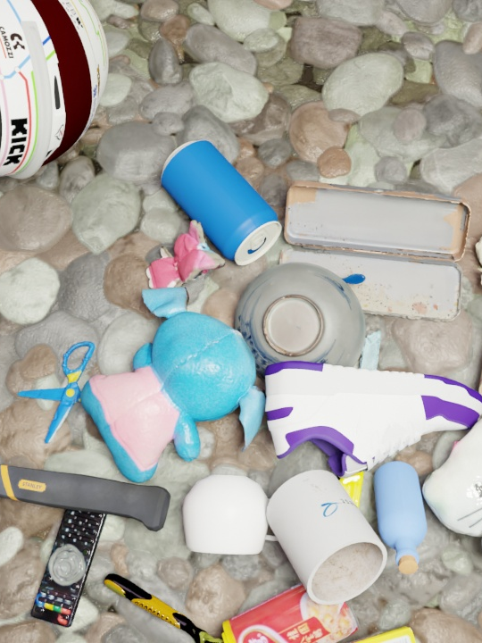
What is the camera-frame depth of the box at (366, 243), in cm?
95.9
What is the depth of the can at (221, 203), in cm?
96.6
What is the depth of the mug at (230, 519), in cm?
84.7
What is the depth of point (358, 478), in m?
0.892
